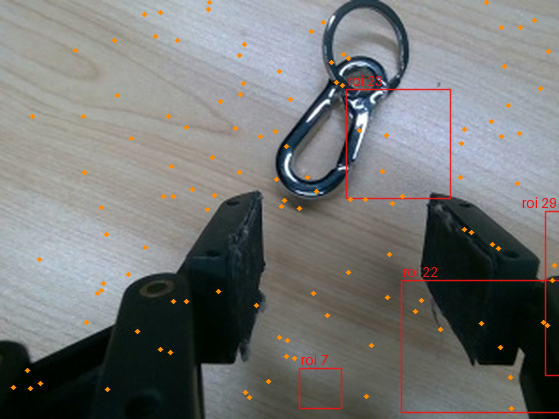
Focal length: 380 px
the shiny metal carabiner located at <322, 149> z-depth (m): 0.122
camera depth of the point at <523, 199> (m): 0.114
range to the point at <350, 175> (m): 0.119
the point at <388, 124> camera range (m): 0.120
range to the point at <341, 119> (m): 0.122
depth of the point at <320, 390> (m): 0.114
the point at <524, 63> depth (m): 0.118
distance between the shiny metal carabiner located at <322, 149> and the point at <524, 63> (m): 0.074
